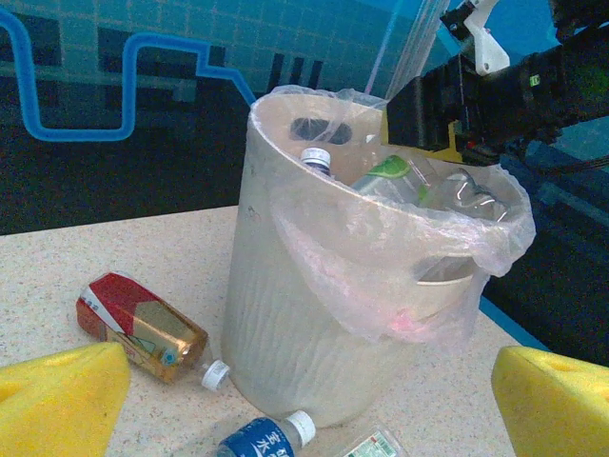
- Which horizontal direction in the image must a gripper holding the red-labelled bottle at (138, 324) go to deliver it to the bag liner at (409, 257), right or left?
A: right B: left
- A
- If a scanner moves across this frame left to right, which of the red-labelled bottle at (138, 324) or the bag liner at (409, 257) gets scanned earlier?
A: the bag liner B: the red-labelled bottle
- B
- If the gripper traveled in a straight line from the camera to each object, which trip would be longer, the bag liner at (409, 257) or the red-labelled bottle at (138, 324)?
A: the bag liner B: the red-labelled bottle
- B
